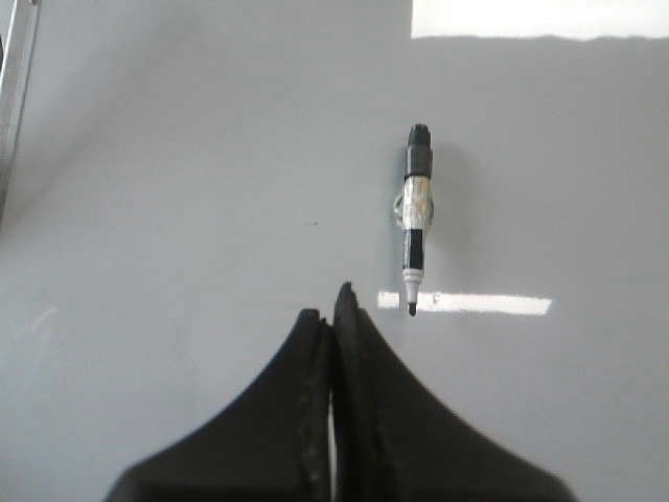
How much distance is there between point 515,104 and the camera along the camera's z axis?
39.9 centimetres

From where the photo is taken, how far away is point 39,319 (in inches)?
14.63

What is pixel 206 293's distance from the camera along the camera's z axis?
1.223 ft

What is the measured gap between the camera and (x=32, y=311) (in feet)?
1.22

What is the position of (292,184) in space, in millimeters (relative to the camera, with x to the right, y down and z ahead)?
(-33, -33, 390)

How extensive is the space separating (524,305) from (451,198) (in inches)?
3.65

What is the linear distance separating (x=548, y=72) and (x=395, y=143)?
0.437ft

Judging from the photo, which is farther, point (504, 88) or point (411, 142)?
point (504, 88)

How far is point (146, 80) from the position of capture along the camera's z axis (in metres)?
0.41

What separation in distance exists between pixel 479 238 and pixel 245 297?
17.6 cm

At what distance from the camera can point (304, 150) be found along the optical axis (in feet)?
1.30

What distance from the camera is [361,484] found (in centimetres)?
7.4

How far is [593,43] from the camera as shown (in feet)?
1.34

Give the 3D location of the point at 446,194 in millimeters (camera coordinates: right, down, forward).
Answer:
(84, -25, 385)

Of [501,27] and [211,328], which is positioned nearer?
[211,328]

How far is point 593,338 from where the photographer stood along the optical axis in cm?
36.0

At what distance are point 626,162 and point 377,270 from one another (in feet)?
0.67

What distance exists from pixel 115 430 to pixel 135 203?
0.16 metres

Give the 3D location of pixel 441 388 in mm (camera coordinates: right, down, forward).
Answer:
(73, 111, 355)

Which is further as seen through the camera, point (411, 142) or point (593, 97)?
point (593, 97)

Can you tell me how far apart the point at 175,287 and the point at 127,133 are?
0.423ft
